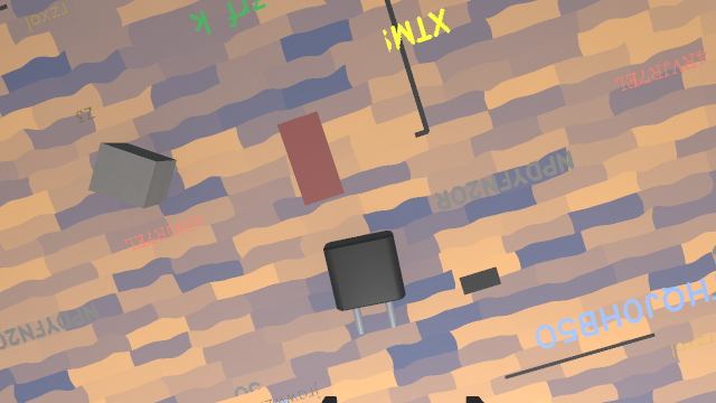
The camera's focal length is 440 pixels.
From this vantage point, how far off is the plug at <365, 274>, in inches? 9.4 in
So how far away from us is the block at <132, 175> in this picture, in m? 0.228 m
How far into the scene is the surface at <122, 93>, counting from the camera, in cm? 24.7 cm
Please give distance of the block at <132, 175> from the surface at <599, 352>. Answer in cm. 28.1 cm
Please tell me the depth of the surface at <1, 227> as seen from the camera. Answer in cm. 25.9 cm
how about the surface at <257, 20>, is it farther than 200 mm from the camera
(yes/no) yes
